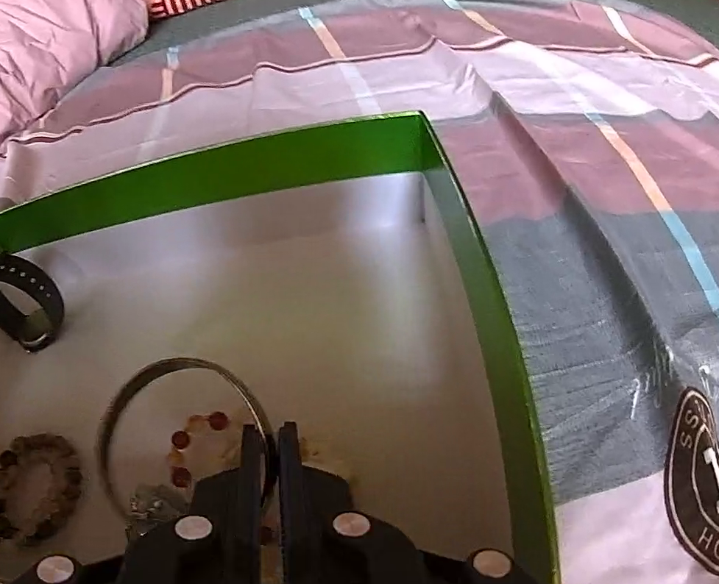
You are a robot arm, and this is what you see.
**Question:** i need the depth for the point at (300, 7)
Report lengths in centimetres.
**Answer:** 56.2

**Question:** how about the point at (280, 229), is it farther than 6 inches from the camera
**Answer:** Yes.

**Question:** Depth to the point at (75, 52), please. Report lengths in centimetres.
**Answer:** 50.4

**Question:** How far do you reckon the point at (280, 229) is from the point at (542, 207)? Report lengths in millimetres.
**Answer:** 157

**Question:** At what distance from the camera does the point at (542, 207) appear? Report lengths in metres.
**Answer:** 0.257

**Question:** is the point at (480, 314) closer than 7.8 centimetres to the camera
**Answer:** No.

